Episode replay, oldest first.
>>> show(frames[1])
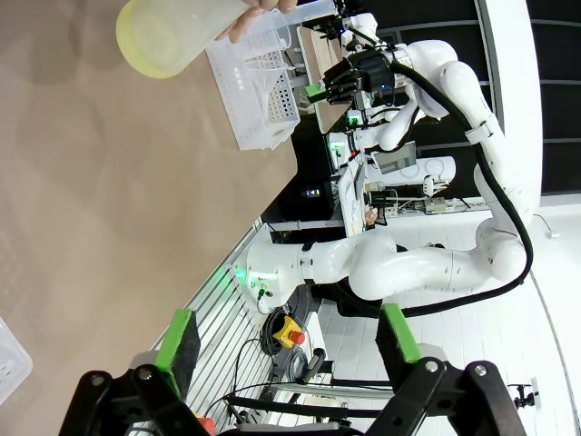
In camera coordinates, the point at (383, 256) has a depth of 726 mm.
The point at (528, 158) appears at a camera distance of 3838 mm.
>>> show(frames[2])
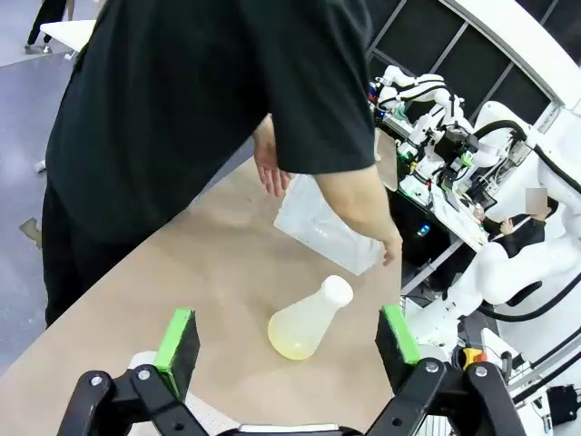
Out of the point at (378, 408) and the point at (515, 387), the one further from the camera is the point at (515, 387).
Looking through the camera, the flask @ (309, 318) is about 525 mm away.
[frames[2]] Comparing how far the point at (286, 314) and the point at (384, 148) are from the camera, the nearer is the point at (286, 314).
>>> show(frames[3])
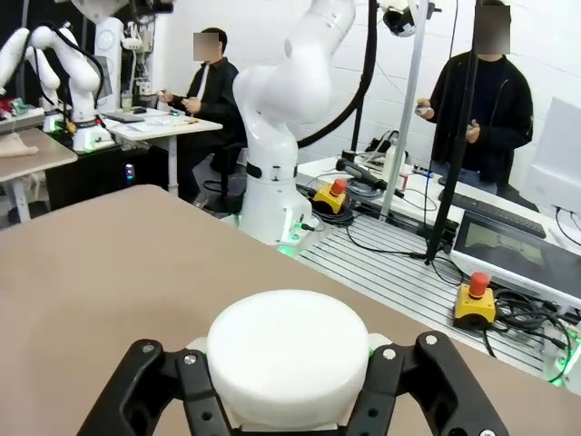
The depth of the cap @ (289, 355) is 102 mm.
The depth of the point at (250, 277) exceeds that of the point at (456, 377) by 343 mm.
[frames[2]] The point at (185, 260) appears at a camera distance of 610 mm.
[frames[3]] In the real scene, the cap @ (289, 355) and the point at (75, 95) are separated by 1665 mm, point to point.
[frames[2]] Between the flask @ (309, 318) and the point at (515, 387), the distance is 867 mm.
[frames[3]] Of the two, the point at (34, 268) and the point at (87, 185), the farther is the point at (87, 185).
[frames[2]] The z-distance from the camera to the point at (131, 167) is 461 mm.
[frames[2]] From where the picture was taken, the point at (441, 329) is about 933 mm away.
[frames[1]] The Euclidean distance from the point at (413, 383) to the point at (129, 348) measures 362 mm.
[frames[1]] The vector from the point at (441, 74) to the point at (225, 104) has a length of 426 mm.
